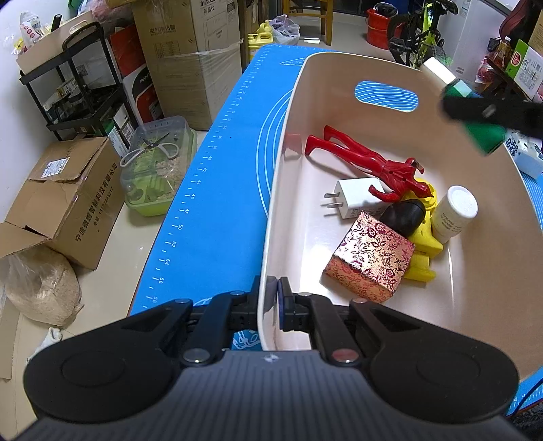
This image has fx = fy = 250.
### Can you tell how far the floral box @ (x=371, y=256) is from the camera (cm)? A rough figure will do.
About 19cm.

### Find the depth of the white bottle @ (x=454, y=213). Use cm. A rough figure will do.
About 19cm.

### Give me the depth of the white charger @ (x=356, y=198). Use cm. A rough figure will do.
About 23cm.

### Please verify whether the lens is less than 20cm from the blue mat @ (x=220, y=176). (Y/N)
N.

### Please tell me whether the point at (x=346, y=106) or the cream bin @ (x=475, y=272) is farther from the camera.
The point at (x=346, y=106).

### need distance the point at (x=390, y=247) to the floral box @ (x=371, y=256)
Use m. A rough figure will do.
About 0.02m.

